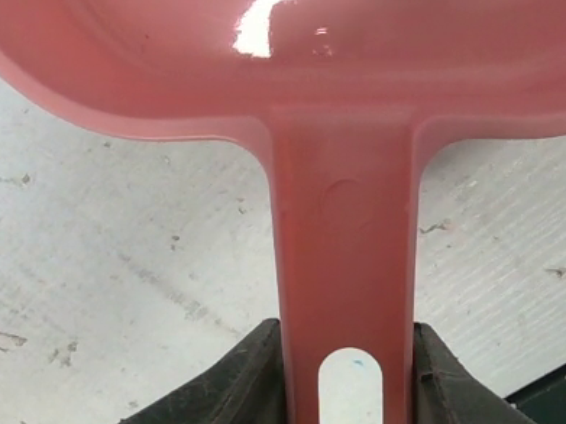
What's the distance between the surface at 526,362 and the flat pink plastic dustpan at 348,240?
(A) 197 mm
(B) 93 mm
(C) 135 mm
(C)
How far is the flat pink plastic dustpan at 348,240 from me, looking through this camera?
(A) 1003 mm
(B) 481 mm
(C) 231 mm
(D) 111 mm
(D)
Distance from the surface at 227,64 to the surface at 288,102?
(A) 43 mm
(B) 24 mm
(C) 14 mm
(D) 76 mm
(B)
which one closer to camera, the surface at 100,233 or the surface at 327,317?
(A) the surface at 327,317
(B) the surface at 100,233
(A)
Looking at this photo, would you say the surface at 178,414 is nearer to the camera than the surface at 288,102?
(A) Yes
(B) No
(A)
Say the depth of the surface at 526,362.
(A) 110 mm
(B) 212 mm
(B)
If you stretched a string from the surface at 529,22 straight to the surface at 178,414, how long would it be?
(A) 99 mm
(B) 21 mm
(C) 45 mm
(A)
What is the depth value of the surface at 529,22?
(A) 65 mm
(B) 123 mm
(B)
